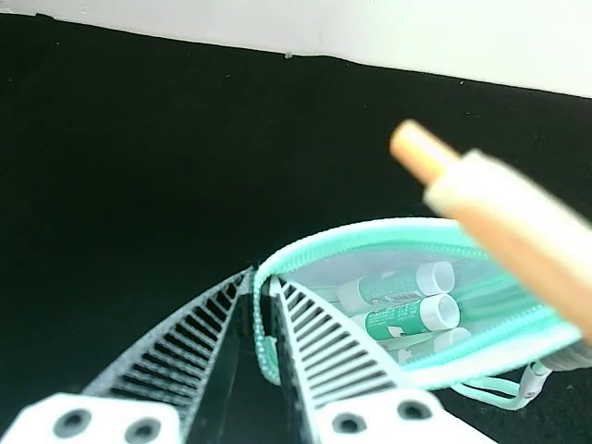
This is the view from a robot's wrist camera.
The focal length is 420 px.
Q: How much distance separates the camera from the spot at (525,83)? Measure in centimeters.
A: Approx. 36.4 cm.
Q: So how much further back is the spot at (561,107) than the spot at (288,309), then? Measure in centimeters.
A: Approx. 24.1 cm.
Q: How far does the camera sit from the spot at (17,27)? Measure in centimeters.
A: Approx. 37.0 cm.
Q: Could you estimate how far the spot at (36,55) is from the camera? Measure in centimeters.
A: Approx. 36.3 cm.
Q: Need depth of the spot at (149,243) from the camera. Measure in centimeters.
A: Approx. 32.4 cm.
